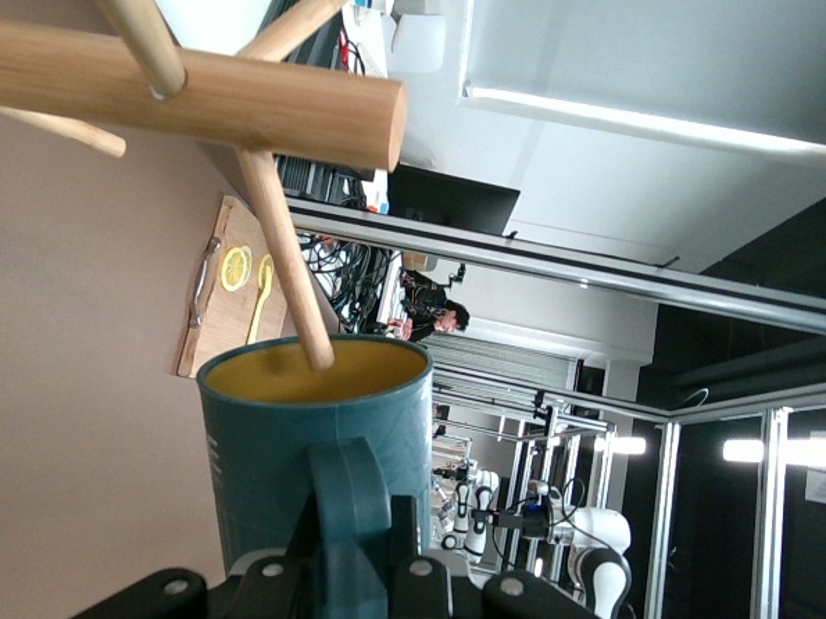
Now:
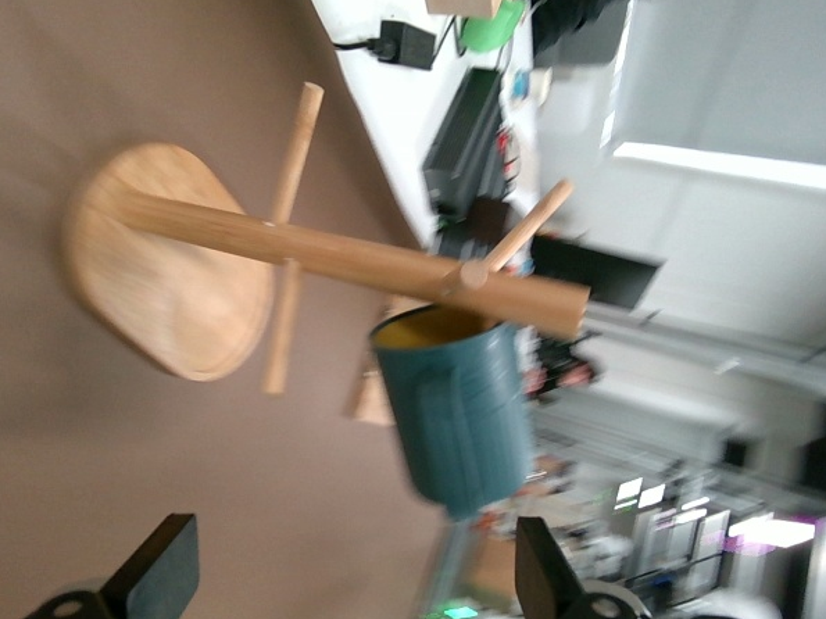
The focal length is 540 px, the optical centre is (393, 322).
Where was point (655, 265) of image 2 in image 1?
[511, 193]
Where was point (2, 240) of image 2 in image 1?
out of view
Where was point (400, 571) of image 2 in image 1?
hidden
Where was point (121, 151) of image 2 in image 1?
out of view
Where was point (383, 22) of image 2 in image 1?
out of view
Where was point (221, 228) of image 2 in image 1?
out of view
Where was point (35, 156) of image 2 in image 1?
out of view
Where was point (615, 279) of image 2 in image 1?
[475, 211]
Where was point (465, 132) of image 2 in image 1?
hidden
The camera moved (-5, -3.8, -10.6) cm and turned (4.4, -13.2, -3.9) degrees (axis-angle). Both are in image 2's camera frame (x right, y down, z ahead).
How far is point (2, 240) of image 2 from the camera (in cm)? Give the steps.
Match in image 1: out of view, so can't triangulate
Depth ≈ 28.2 cm
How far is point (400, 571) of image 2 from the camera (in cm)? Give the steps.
Match in image 1: hidden, so can't triangulate
Depth ≈ 141.3 cm
